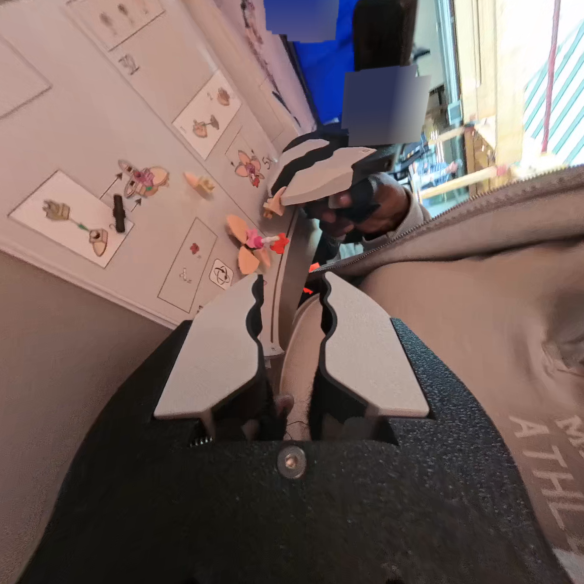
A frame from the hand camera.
depth reading for pixel 528,169 (cm): 445
depth reading for pixel 75,114 (cm): 10
depth reading for pixel 291,252 (cm): 23
depth reading for pixel 524,80 (cm): 405
depth reading for pixel 489,7 (cm): 367
depth reading for pixel 145,97 (cm): 13
